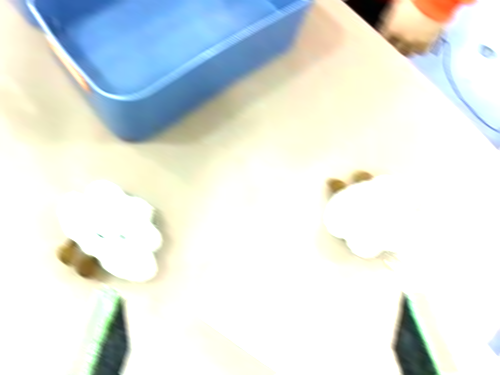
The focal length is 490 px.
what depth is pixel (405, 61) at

59.8 centimeters

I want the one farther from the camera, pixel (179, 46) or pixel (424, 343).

pixel (179, 46)

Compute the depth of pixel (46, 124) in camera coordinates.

49.7 centimeters

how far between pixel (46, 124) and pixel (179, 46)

17.8 centimeters

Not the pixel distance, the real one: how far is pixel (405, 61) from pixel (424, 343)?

55.0 centimeters

